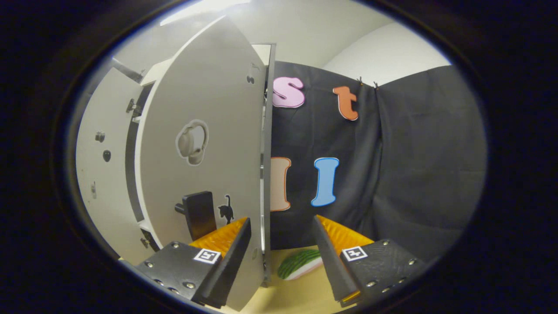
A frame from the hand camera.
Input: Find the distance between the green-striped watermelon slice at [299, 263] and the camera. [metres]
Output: That's 0.482 metres.
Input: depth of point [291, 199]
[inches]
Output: I'd say 28.9 inches.
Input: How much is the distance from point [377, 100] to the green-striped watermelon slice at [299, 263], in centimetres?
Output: The distance is about 133.4 centimetres.
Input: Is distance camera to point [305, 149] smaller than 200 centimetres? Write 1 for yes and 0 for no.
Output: 1
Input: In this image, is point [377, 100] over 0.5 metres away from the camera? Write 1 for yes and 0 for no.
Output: 1
